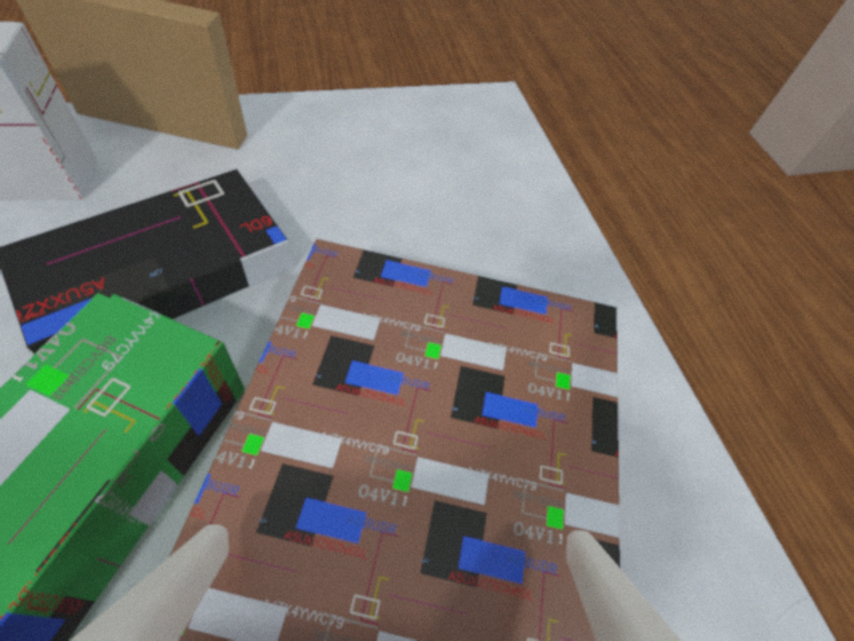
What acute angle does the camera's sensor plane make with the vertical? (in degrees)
about 56°
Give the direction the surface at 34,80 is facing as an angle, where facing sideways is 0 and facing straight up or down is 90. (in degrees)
about 0°
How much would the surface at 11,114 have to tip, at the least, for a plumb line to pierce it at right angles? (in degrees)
about 90°
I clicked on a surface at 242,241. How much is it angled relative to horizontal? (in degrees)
about 0°
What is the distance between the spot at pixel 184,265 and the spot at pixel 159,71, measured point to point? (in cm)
about 13.8 centimetres
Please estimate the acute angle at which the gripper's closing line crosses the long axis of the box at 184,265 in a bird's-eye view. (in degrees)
about 36°
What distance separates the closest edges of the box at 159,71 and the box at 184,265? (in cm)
about 4.6 centimetres
